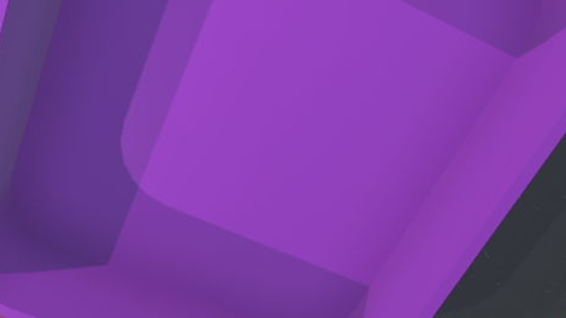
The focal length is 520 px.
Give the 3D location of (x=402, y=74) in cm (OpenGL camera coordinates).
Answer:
(7.1, 5.0, -30.9)

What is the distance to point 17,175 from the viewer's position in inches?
12.86

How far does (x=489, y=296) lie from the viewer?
37.3 centimetres

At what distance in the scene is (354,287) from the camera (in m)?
0.364

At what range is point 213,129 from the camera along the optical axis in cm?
31.9

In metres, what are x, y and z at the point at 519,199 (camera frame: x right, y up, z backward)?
(0.156, -0.027, -0.345)

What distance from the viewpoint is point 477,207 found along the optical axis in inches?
11.08

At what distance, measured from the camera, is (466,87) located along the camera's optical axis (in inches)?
12.31

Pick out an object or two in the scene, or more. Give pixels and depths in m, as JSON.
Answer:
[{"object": "bin", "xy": [264, 140], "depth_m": 0.322}]

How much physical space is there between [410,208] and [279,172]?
3.53 inches

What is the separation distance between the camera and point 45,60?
0.985 feet

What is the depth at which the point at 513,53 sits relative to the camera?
30.6cm
